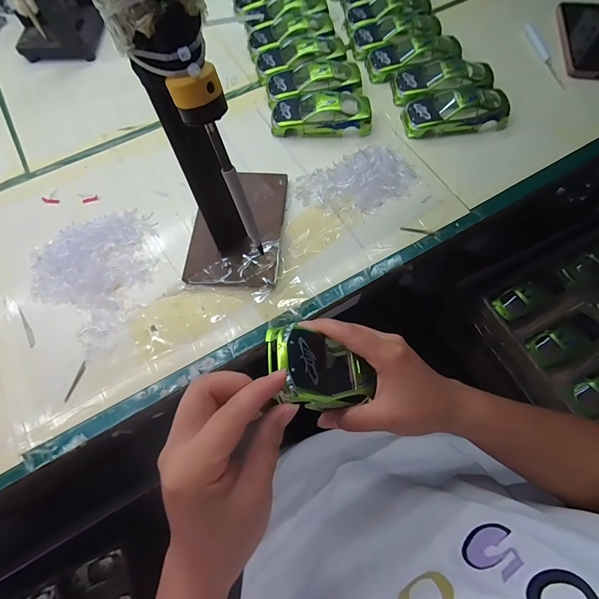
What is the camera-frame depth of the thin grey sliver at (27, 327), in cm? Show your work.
Edges: (19, 307), (33, 347)
True size across the view ≈ 4.5 cm
Size in the image = √((33 - 19)² + (347 - 307)²) = 42 px
Focal length ≈ 340 px
Distance = focal length · true size / size in the image = 340 · 4.5 / 42 = 36.4 cm
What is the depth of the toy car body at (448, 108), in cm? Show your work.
Edges: (401, 117), (509, 104)
True size across the view ≈ 14.2 cm
Size in the image = √((509 - 401)² + (117 - 104)²) = 109 px
Distance = focal length · true size / size in the image = 340 · 14.2 / 109 = 44.3 cm
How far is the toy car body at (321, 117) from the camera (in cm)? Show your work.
Edges: (271, 114), (371, 114)
True size across the view ≈ 13.0 cm
Size in the image = 371 - 271 = 100 px
Distance = focal length · true size / size in the image = 340 · 13.0 / 100 = 44.2 cm
